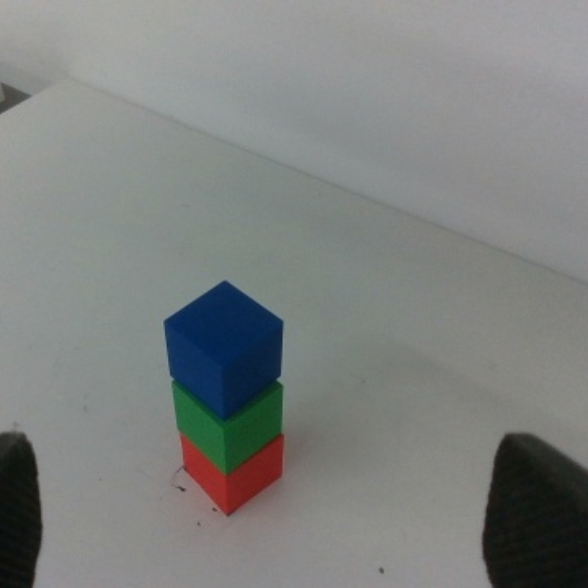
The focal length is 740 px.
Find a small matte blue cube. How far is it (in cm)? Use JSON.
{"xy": [224, 334], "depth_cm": 41.4}
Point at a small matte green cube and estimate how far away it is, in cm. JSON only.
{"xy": [227, 440], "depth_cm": 44.0}
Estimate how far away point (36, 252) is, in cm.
70.0
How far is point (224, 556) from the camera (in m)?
0.48
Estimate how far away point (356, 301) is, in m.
0.66
